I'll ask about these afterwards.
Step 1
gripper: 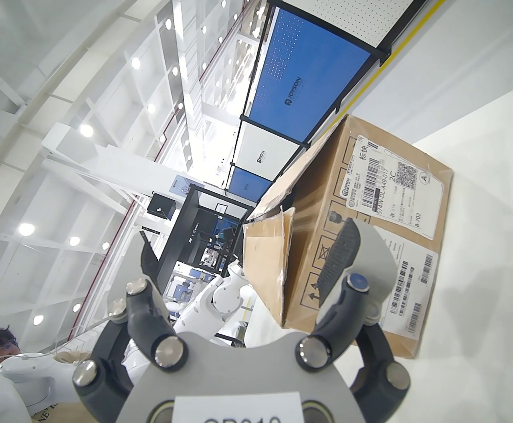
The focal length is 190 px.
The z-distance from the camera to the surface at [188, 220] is 4 feet.
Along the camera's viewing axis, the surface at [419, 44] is 4 feet out.
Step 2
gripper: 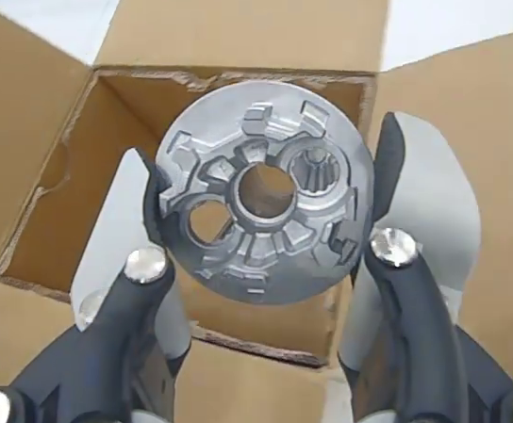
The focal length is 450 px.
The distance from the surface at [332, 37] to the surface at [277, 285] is 1 foot.
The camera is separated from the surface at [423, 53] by 4 feet.
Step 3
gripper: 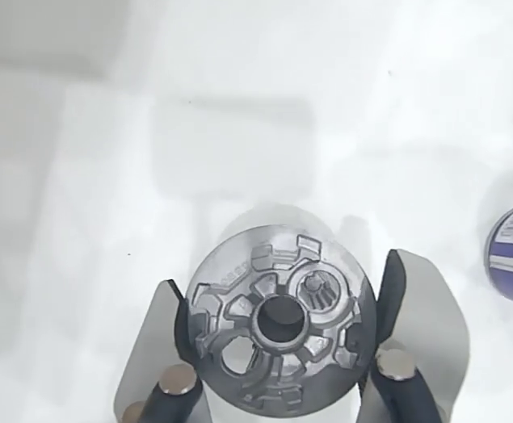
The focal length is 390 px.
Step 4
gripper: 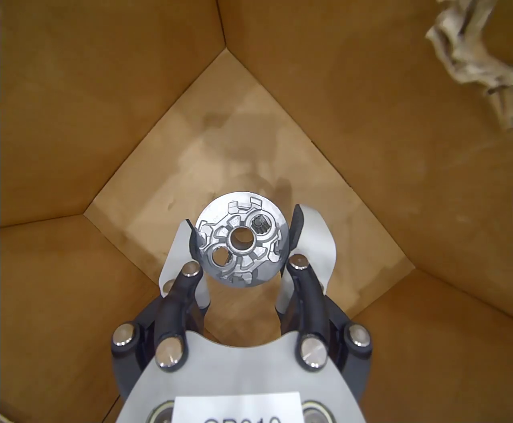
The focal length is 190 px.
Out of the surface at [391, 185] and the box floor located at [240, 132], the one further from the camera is the box floor located at [240, 132].
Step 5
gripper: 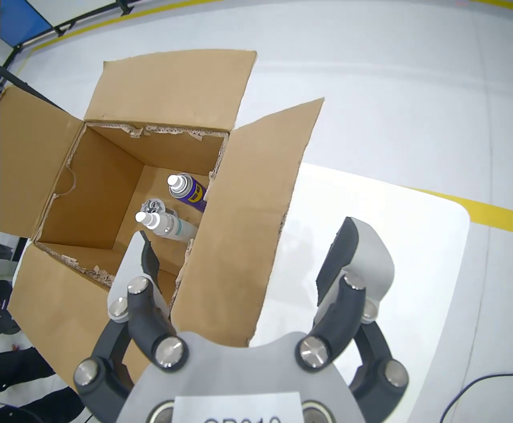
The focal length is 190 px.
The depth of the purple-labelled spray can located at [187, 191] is 1 foot.
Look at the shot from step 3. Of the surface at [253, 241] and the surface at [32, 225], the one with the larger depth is the surface at [32, 225].
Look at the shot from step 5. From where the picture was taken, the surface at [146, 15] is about 6 feet away.
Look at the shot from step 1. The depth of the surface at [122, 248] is 16 feet.
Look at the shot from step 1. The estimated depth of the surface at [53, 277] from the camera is 13 feet.
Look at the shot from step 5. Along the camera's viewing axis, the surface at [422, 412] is 2 feet out.
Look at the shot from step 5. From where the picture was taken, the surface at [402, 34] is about 3 feet away.
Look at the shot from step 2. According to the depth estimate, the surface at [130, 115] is 2 feet from the camera.
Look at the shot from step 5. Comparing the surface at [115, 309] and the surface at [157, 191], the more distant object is the surface at [157, 191].
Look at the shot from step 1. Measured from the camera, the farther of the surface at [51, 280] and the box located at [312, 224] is the surface at [51, 280].
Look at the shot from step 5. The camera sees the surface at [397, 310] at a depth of 1 foot.
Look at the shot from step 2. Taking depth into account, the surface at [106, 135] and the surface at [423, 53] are 3 feet apart.
